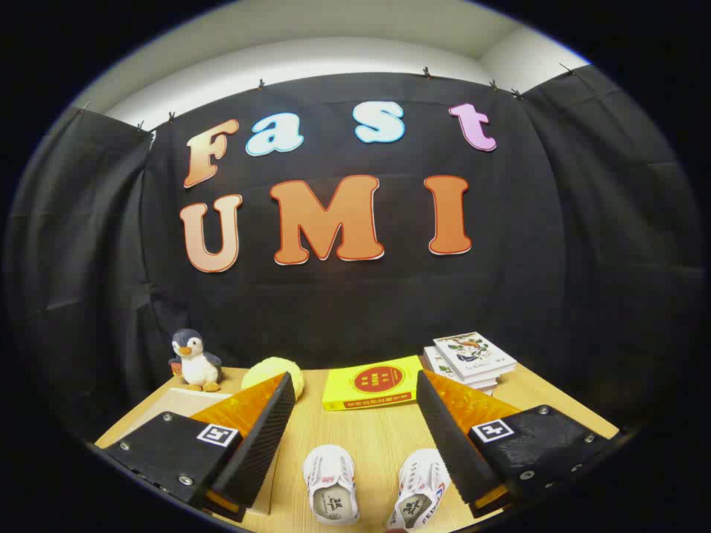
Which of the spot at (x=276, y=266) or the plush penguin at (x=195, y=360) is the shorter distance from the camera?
the plush penguin at (x=195, y=360)
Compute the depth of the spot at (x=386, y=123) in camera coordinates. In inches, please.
about 28.6 in
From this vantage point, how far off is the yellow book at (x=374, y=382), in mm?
about 518 mm
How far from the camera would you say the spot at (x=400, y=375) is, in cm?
about 52.3 cm
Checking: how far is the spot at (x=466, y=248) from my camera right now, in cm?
about 75.8 cm
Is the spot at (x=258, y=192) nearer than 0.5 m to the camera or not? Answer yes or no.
no
